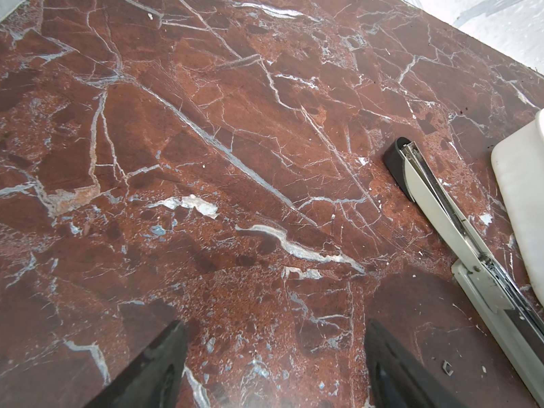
Compared with the fingertips, the stapler at 440,211 sits off to the side by 172 mm to the right.
In the gripper's forward direction, the gap from the tips to the stapler at 440,211 measures 143 mm.
